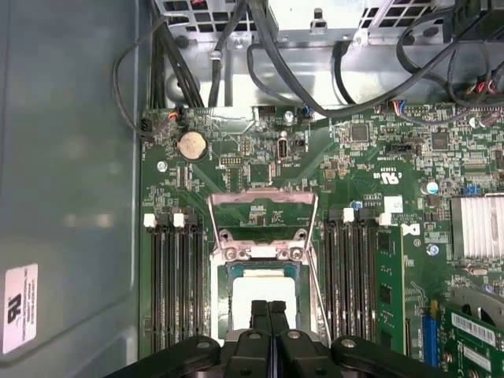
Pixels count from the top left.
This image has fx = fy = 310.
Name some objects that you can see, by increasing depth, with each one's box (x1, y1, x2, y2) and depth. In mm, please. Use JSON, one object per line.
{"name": "silver heat sink", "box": [451, 196, 504, 259], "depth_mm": 210}
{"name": "blue connector", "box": [422, 315, 439, 367], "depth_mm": 210}
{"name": "black memory slot", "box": [366, 223, 377, 343], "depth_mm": 217}
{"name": "green expansion card", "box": [140, 106, 504, 377], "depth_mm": 218}
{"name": "blue connector", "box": [463, 183, 481, 196], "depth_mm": 218}
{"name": "black cable", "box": [396, 8, 453, 92], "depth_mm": 219}
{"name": "metal CPU socket bracket", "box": [208, 188, 331, 343], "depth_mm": 219}
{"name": "black memory slot", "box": [324, 221, 341, 339], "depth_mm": 220}
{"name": "black memory slot", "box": [353, 222, 365, 337], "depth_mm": 220}
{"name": "black memory slot", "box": [345, 225, 358, 335], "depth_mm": 221}
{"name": "black cable", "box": [249, 0, 458, 118], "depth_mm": 221}
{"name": "black memory slot", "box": [165, 228, 177, 346], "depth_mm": 224}
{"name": "black memory slot", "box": [190, 225, 204, 335], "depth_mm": 224}
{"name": "black memory slot", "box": [150, 230, 161, 353], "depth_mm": 225}
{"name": "black cable", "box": [112, 17, 169, 137], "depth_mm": 225}
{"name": "black cable", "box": [246, 43, 303, 107], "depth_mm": 237}
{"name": "black cable", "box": [333, 42, 356, 104], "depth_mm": 239}
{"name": "black cable", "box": [208, 0, 246, 107], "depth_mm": 247}

